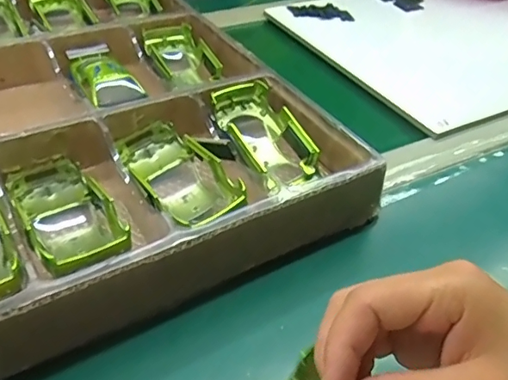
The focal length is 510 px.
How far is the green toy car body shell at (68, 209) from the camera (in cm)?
34.2
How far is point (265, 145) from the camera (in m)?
0.404
